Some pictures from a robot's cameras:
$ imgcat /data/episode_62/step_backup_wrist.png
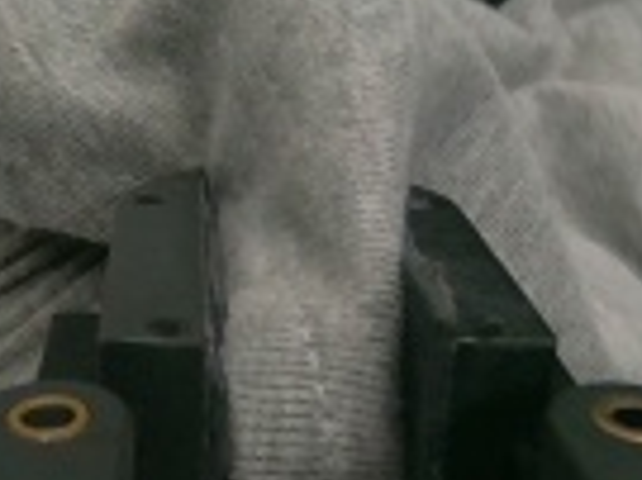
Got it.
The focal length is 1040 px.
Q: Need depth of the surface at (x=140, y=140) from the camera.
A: 4.8 in
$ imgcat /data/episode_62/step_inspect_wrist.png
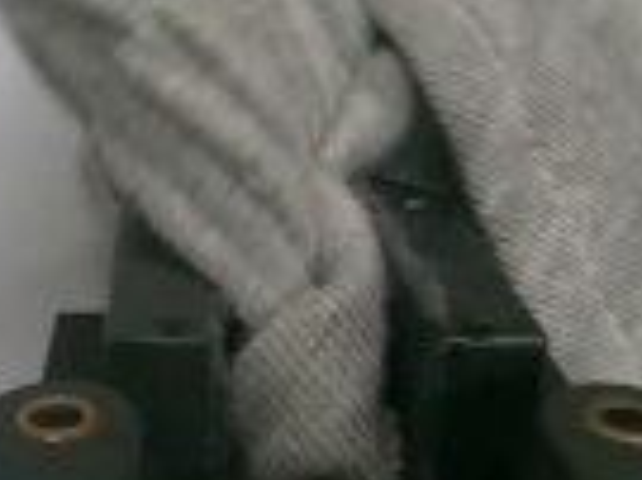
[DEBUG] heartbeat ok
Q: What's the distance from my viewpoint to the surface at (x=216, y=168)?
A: 3.7 in
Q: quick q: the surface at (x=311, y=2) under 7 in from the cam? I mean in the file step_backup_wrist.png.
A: Yes
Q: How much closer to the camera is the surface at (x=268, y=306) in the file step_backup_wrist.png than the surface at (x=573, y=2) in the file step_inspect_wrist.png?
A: 1.6 in
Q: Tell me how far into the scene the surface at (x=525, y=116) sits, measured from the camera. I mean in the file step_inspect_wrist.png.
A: 4.4 in
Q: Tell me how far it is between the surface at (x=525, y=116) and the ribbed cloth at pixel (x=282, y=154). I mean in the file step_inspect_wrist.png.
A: 1.2 in
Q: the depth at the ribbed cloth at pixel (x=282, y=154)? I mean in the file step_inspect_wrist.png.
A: 3.7 in
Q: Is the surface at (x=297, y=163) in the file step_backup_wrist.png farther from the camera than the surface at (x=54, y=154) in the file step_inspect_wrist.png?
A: No
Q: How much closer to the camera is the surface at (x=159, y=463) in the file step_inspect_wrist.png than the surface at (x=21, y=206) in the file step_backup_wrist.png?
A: 2.1 in
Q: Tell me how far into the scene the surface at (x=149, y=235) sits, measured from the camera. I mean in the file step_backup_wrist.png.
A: 3.8 in
